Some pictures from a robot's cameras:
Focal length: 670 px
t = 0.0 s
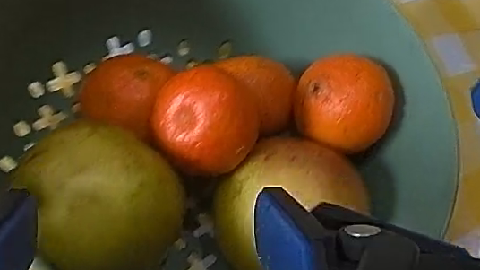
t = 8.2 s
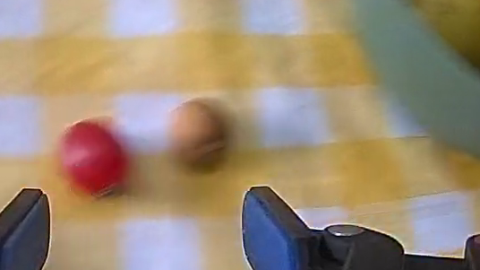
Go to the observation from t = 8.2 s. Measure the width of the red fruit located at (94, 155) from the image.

approximately 2.7 cm

